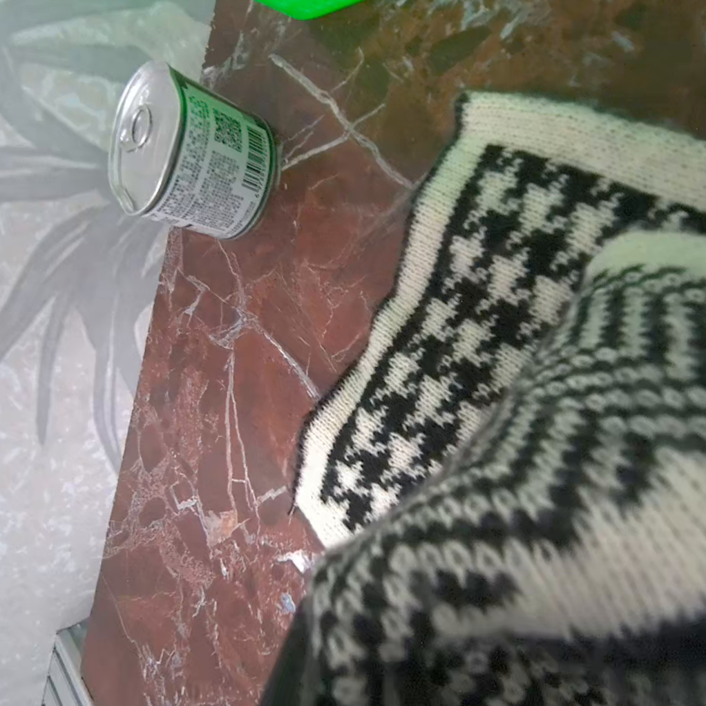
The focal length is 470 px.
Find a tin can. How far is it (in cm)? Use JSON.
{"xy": [192, 153], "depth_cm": 23.1}
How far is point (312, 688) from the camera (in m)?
0.067
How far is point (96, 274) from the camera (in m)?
0.365
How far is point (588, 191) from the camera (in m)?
0.158
